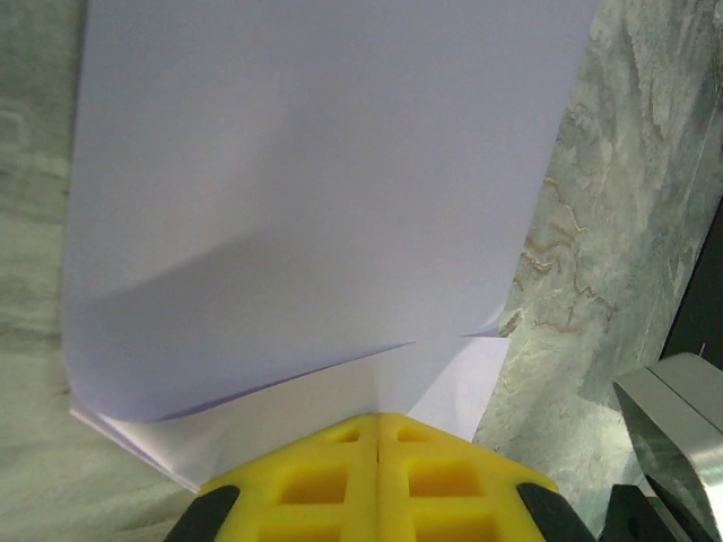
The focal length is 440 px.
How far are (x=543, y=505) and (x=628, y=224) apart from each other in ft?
0.530

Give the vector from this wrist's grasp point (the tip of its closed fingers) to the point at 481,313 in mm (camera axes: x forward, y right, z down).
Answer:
(21, 28, -24)

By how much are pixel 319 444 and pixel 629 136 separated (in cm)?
15.3

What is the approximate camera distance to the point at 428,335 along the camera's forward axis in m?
0.099

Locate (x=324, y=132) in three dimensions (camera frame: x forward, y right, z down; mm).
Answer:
(66, -6, -21)

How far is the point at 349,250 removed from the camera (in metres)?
0.076

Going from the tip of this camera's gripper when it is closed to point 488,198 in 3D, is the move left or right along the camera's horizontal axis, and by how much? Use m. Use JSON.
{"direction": "right", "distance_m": 0.027}

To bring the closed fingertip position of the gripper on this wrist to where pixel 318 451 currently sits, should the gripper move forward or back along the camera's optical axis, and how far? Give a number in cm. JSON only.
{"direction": "back", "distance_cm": 1.9}

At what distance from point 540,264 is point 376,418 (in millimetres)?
75

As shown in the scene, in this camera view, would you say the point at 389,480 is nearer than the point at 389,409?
Yes

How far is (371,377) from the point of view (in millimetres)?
89

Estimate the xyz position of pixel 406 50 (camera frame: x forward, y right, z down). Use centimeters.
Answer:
(7.3, 0.6, -3.7)

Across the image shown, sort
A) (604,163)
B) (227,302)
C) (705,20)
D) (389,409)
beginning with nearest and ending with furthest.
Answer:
(227,302), (389,409), (604,163), (705,20)

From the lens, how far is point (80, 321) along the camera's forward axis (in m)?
0.050

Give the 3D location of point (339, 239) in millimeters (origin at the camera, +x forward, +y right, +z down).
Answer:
(74, -5, -5)

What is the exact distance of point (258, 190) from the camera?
61 mm

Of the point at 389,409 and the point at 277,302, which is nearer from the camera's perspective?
the point at 277,302

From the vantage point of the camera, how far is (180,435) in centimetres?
6.2

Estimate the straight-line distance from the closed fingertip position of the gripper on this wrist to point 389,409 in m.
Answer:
0.007

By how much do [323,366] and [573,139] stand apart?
9.8cm

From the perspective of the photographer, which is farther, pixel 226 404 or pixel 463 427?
pixel 463 427

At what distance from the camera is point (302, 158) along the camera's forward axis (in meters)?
0.065

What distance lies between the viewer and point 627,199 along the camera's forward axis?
0.571 feet

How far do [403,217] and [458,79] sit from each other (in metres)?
0.029

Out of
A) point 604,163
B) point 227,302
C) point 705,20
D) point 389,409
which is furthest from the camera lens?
point 705,20

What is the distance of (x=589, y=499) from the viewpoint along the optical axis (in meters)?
0.278

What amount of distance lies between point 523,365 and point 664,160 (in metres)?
0.128
